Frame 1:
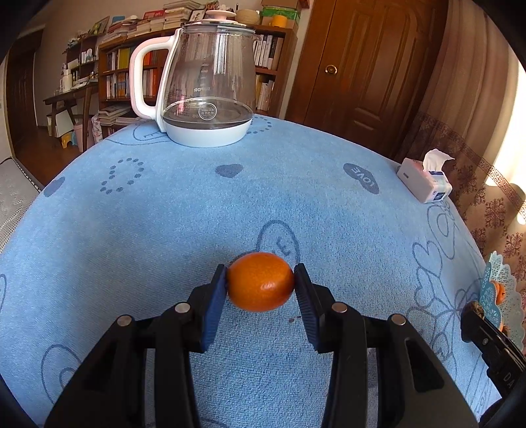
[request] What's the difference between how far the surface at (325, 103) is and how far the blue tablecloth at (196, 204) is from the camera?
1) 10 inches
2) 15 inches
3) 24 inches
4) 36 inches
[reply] 4
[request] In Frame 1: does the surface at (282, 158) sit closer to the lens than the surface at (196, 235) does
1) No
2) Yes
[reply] 1
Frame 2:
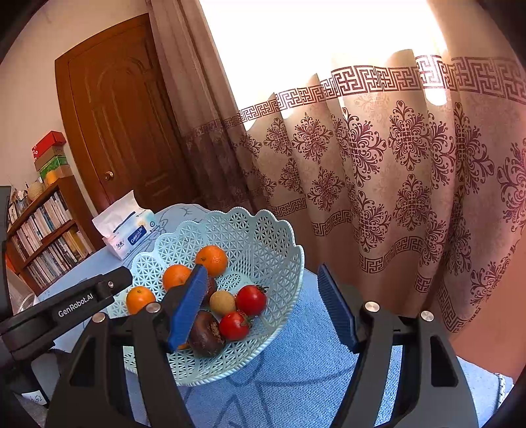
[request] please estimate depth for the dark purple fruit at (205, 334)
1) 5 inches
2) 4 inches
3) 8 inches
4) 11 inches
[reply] 1
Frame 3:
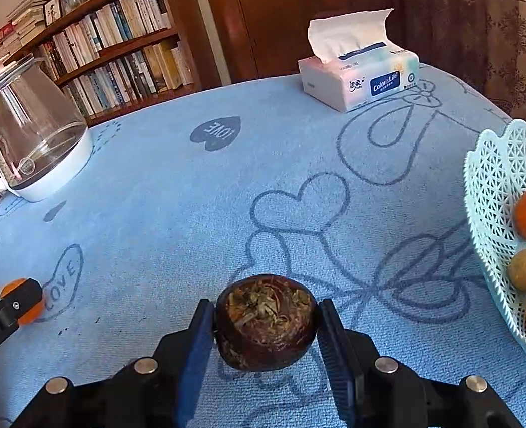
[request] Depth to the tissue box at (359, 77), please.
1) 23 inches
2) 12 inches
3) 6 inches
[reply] 2
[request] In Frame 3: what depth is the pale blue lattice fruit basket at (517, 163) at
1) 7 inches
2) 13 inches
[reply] 1
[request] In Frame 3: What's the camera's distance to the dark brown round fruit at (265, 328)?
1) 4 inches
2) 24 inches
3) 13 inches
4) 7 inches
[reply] 1
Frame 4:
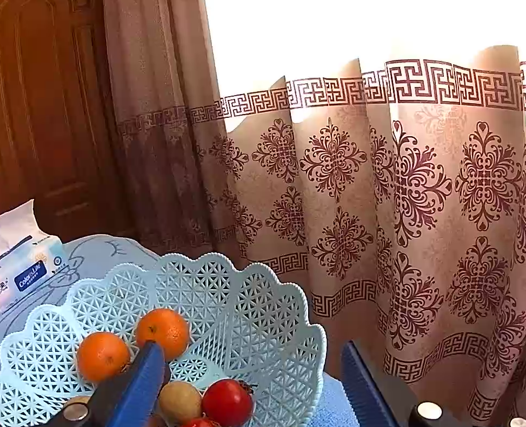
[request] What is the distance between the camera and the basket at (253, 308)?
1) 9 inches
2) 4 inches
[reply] 1
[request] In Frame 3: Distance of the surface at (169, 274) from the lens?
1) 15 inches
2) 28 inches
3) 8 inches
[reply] 3
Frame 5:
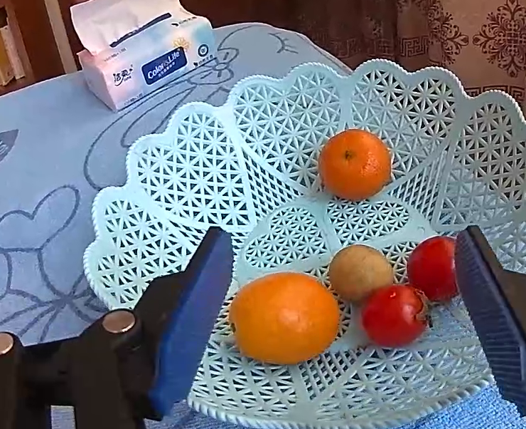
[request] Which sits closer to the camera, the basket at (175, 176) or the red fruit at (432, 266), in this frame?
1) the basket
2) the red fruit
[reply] 2
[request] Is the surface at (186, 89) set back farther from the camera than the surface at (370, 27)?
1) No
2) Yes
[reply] 1
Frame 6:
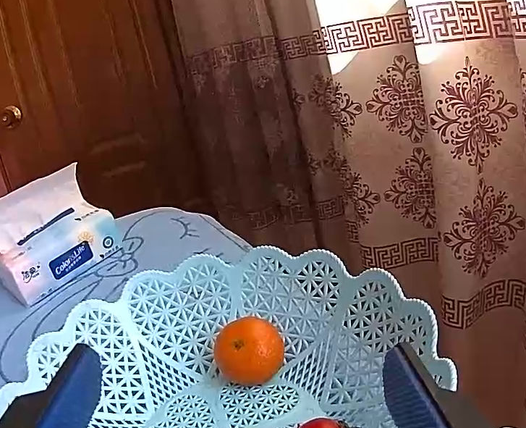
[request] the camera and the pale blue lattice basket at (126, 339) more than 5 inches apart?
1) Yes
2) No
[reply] 1
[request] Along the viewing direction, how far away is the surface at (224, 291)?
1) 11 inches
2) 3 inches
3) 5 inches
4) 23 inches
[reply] 1
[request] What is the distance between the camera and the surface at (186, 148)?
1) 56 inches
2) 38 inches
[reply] 1
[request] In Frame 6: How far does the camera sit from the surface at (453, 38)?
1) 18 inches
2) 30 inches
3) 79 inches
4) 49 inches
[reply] 1
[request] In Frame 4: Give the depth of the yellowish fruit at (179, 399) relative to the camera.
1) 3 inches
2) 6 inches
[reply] 2
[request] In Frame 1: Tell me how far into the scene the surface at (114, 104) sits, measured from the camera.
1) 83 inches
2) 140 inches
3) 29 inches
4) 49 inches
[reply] 4
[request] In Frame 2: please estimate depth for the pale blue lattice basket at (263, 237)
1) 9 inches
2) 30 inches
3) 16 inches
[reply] 1
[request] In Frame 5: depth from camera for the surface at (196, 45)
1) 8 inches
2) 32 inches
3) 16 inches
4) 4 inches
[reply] 3
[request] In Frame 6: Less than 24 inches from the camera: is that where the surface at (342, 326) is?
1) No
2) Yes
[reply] 2
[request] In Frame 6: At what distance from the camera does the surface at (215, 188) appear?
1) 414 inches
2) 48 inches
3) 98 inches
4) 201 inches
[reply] 2
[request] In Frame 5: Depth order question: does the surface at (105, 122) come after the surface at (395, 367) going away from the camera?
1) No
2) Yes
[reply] 2
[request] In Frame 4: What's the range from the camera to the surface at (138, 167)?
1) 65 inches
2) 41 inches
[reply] 2
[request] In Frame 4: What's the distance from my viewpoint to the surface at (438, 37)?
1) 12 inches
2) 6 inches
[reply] 1
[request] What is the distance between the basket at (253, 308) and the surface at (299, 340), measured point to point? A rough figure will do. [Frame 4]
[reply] 2 inches
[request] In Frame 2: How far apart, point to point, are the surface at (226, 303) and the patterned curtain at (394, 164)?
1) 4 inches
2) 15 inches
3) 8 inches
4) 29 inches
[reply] 2
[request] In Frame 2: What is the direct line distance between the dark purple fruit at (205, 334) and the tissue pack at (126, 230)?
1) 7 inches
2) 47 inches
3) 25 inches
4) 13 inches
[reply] 4
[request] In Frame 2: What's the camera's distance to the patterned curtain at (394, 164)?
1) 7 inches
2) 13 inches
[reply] 2
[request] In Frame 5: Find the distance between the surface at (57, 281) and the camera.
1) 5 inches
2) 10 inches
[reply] 2
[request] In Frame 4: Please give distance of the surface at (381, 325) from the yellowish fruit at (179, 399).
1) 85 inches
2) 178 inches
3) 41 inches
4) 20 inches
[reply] 4
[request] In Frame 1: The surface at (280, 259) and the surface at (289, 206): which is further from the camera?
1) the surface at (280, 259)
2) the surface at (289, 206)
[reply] 2
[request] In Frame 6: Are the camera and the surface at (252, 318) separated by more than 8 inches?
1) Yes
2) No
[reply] 1
